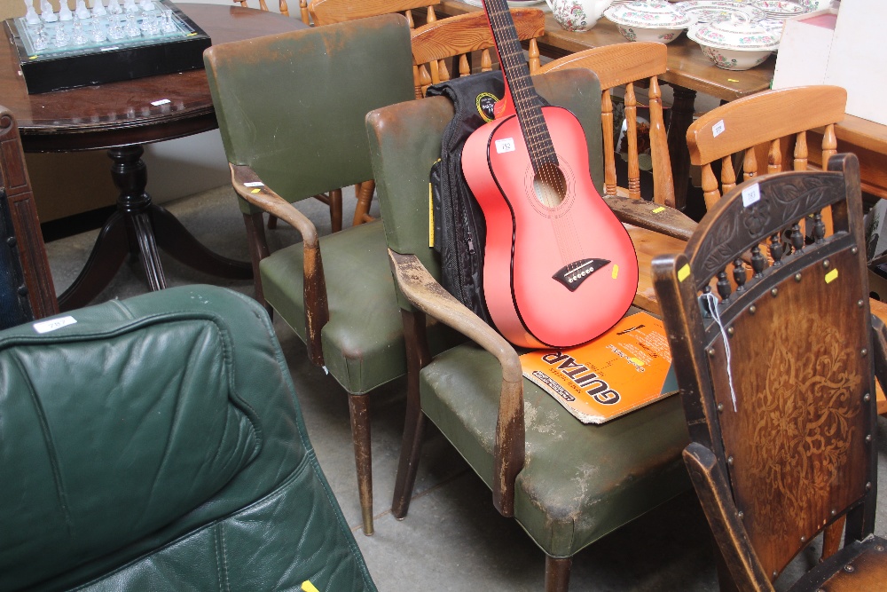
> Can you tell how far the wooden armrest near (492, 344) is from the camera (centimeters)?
227.5 cm
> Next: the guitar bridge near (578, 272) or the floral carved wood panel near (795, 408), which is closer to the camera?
the floral carved wood panel
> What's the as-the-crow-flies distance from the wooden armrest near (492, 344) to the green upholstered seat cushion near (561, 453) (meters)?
0.242 m
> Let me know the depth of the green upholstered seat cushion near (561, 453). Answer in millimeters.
2327 mm
